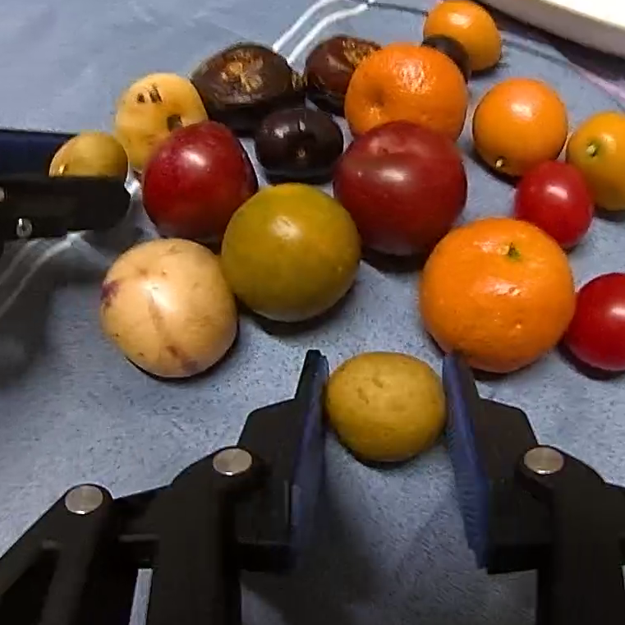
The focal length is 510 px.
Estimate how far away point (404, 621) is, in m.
0.10
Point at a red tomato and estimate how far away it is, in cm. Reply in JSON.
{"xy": [553, 196], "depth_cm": 16.2}
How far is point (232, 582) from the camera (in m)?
0.05
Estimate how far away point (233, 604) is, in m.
0.05
